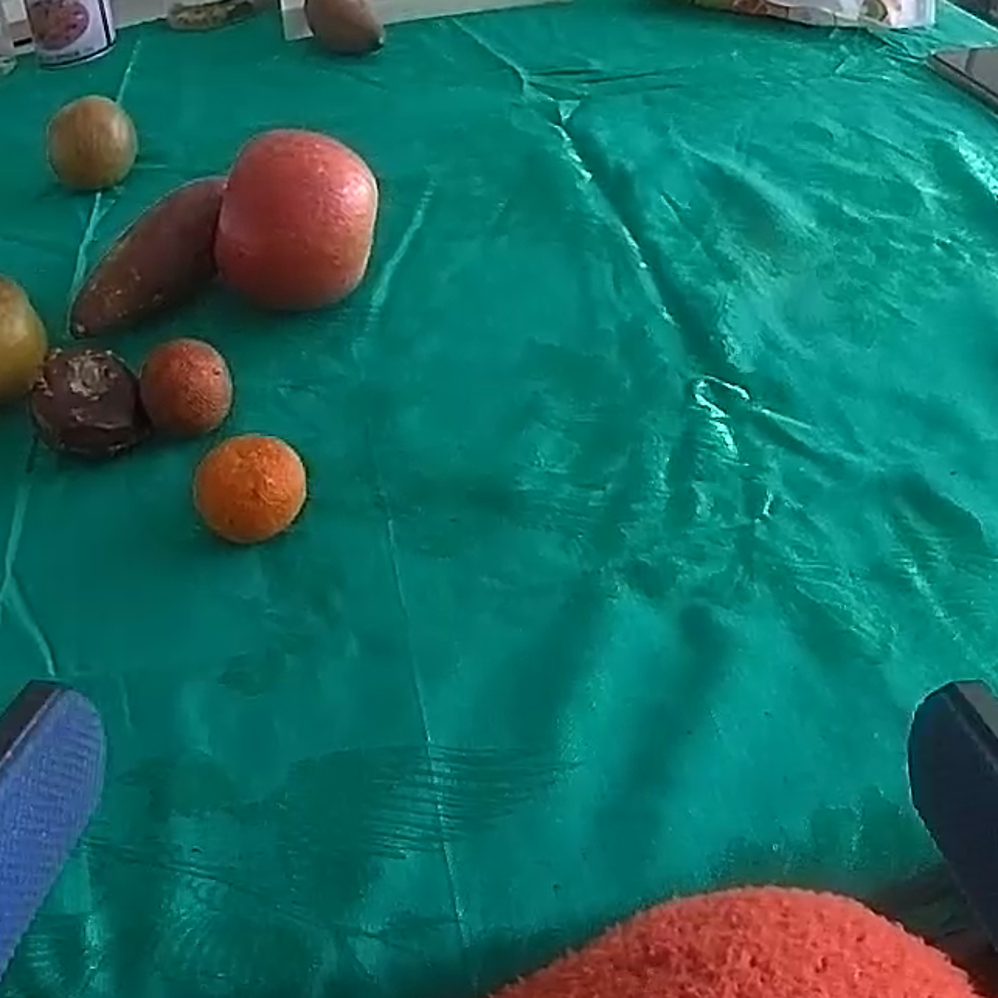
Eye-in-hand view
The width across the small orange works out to 3.5 centimeters.
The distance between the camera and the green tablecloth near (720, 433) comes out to 29.6 centimeters.
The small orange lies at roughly 26.3 centimeters from the camera.
